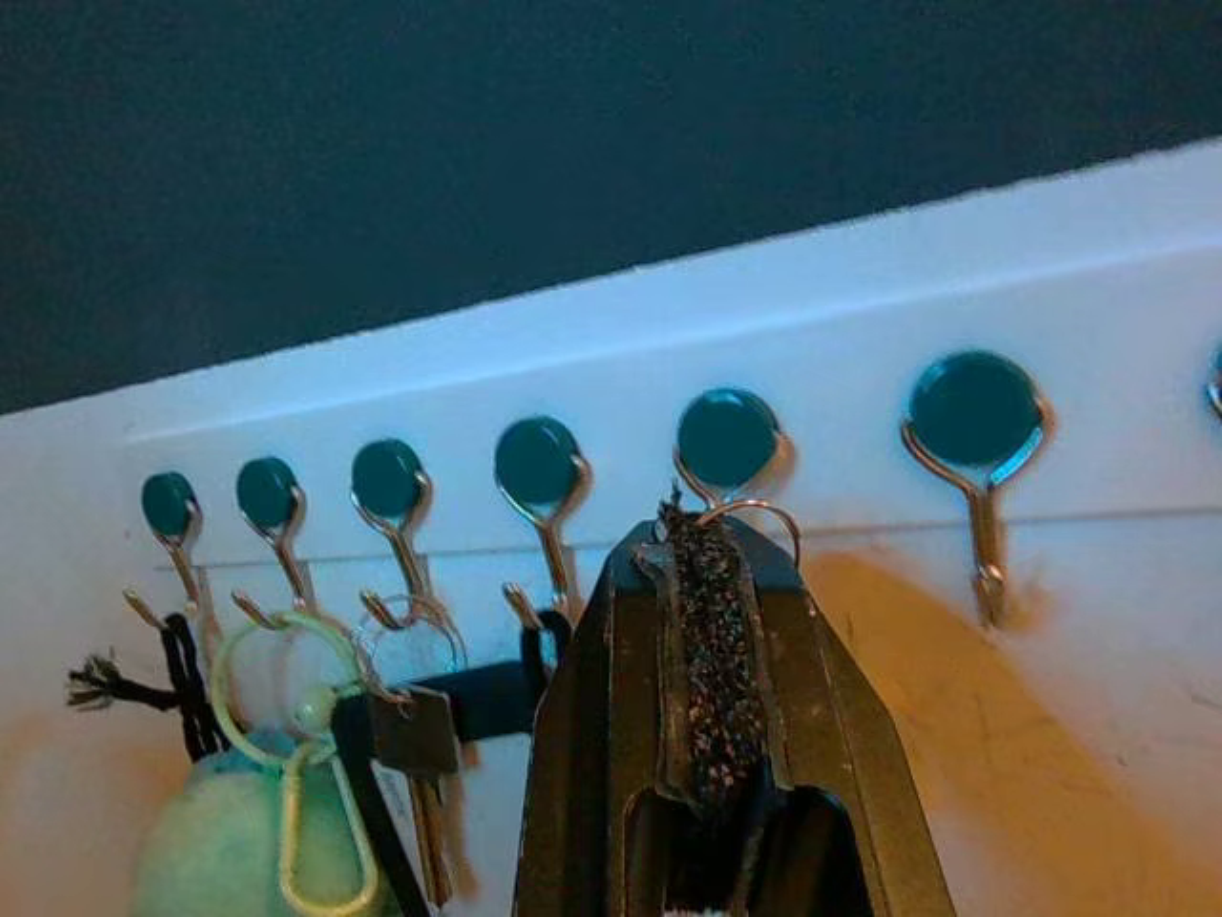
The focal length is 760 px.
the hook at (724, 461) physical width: 2.1 cm
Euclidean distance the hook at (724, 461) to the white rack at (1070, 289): 6.2 cm
